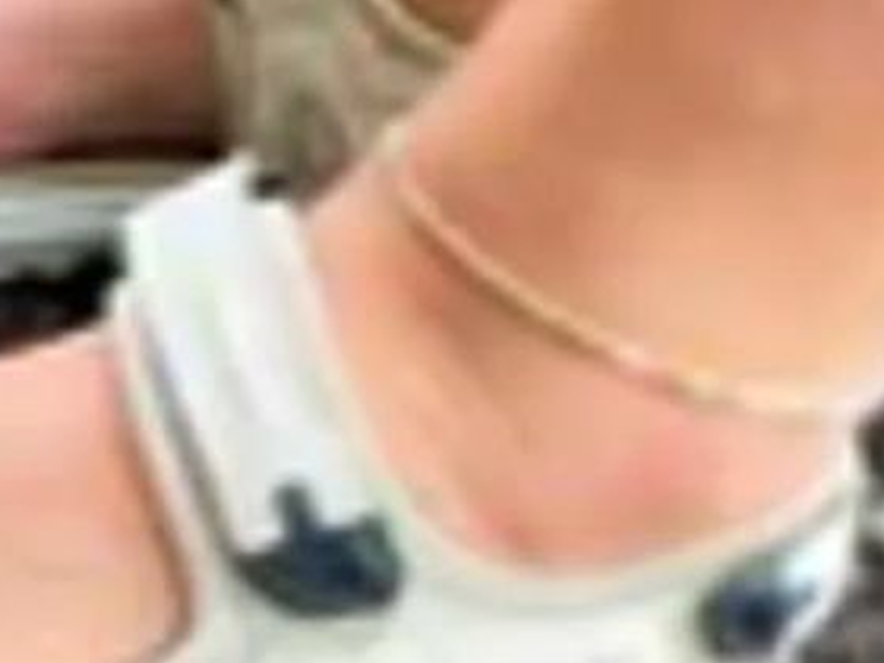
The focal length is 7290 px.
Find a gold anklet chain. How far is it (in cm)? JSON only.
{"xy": [598, 333], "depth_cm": 120.2}
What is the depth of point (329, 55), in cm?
135.2
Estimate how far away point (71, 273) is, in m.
1.416
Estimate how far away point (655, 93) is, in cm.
118.0
